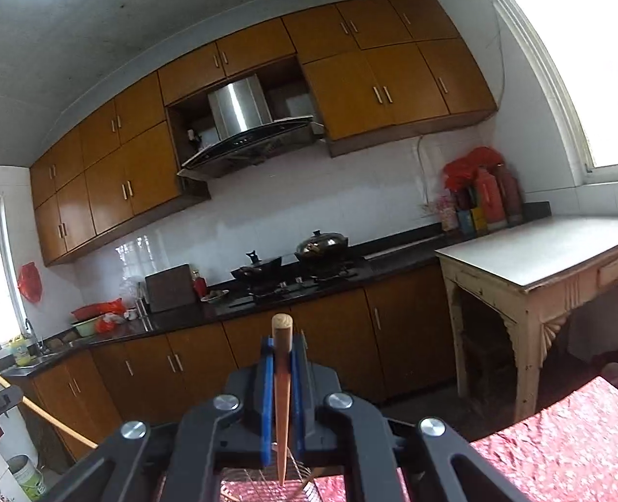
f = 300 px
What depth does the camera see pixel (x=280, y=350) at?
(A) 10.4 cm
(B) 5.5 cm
(A) 10.4 cm
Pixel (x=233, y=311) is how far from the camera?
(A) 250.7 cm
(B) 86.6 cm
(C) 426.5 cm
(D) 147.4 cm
(D) 147.4 cm
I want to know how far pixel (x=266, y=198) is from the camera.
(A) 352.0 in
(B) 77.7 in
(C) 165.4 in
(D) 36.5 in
(B) 77.7 in
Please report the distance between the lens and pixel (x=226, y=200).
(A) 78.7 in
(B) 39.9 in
(A) 78.7 in
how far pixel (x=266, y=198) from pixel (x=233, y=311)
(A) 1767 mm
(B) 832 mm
(B) 832 mm
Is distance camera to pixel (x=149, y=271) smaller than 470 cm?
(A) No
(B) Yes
(B) Yes
